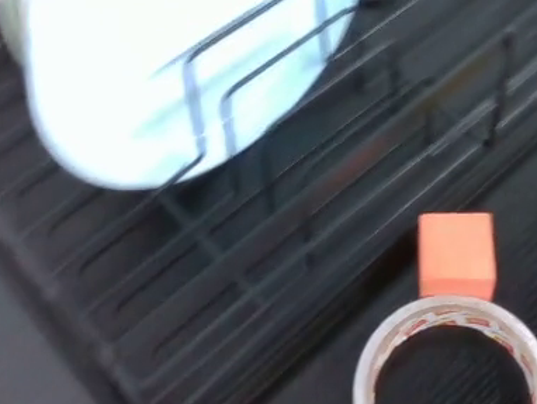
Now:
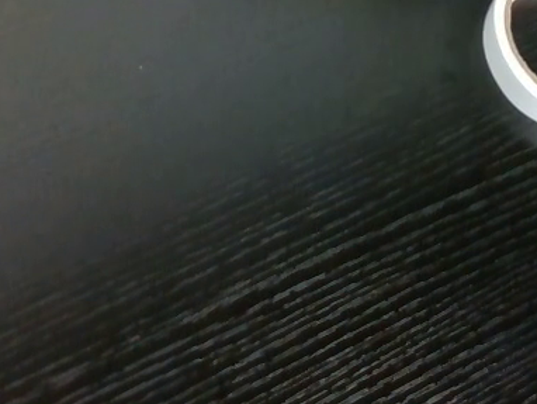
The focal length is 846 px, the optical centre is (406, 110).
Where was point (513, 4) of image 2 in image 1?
out of view
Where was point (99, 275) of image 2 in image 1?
out of view
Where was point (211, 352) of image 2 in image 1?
out of view
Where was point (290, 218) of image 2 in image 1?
out of view
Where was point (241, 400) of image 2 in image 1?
out of view
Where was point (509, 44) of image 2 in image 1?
out of view
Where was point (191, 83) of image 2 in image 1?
out of view
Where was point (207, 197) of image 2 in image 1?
out of view
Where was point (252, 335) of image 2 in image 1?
out of view
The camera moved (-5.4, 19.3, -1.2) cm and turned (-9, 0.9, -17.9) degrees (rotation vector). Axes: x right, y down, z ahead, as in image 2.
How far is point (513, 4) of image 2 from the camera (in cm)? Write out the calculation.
In image 1: out of view, so can't triangulate
Depth ≈ 41.9 cm
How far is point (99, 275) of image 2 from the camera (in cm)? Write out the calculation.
In image 1: out of view, so can't triangulate
Depth ≈ 32.5 cm
